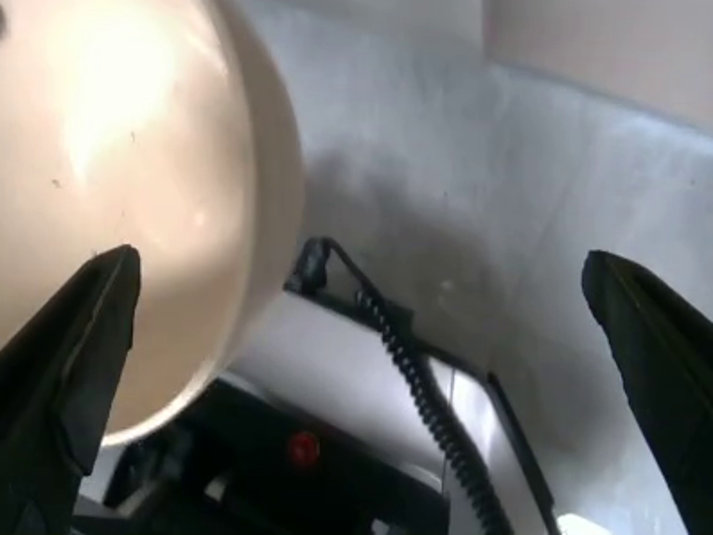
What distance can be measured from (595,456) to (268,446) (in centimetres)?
36.2

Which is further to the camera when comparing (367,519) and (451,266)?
(451,266)

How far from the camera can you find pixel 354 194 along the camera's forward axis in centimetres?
72.5

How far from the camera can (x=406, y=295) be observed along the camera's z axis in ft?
2.330

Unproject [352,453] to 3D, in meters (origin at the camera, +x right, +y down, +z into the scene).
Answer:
(-0.003, 0.167, 0.524)

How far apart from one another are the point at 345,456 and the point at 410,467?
58mm

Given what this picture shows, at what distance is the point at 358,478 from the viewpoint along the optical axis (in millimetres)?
520

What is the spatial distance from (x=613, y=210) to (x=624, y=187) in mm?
26

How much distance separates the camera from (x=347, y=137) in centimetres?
72.4

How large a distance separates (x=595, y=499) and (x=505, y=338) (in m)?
0.197

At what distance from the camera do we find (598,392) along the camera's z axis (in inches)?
25.41

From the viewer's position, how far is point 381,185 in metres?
0.716

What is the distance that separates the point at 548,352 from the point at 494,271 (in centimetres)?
10.7

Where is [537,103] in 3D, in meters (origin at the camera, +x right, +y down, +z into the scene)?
(0.193, -0.175, 0.641)

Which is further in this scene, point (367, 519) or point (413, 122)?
point (413, 122)

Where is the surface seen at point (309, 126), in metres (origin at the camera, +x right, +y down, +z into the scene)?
(-0.059, -0.176, 0.740)

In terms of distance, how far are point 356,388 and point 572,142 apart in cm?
35.6

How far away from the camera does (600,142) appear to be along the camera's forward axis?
632mm

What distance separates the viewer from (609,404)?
642 mm

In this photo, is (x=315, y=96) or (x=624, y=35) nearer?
(x=624, y=35)

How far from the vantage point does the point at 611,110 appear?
0.617 metres
